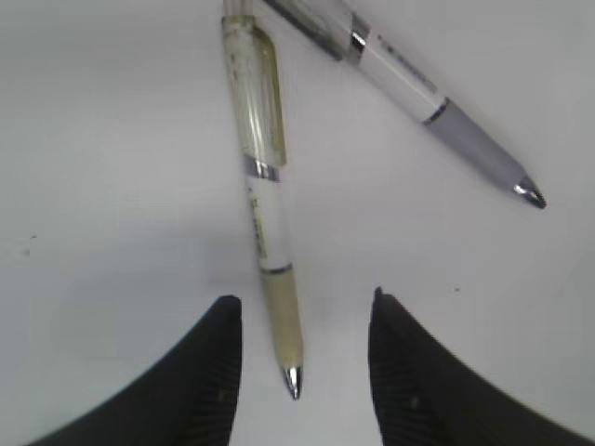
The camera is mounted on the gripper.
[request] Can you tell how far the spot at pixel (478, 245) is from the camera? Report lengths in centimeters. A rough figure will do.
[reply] That's 17 centimeters.
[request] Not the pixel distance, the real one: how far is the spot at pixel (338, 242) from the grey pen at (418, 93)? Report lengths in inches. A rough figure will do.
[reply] approx 2 inches
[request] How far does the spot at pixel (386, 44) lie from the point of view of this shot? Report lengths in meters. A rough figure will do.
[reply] Depth: 0.15 meters.
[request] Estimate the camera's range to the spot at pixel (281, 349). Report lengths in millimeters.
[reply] It's 173 millimeters away.
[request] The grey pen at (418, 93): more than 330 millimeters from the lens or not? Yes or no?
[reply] no
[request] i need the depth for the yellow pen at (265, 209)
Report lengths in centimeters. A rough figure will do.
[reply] Close to 16 centimeters.
